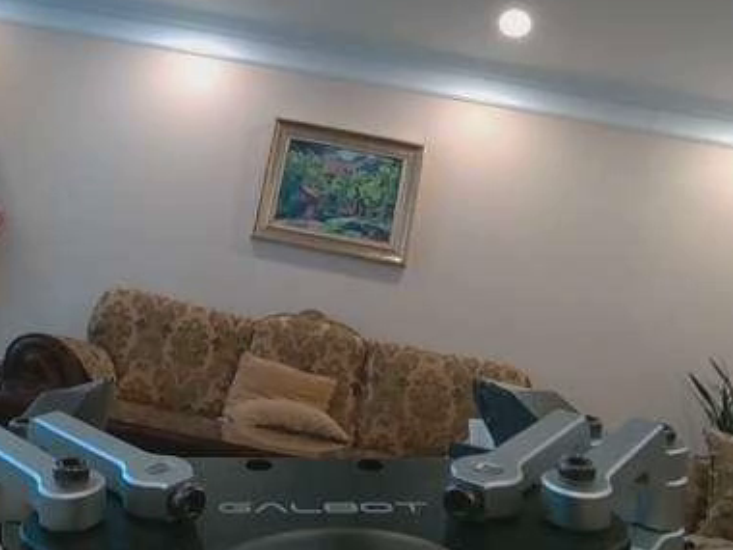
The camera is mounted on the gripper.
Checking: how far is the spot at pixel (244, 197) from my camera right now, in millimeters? About 3863 millimeters
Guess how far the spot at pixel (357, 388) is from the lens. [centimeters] About 350.4 centimeters
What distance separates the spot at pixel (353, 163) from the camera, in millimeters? About 3948 millimeters
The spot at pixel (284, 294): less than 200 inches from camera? Yes
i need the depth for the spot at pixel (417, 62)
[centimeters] About 406.7 centimeters
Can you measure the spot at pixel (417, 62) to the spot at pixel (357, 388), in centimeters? About 177.8 centimeters
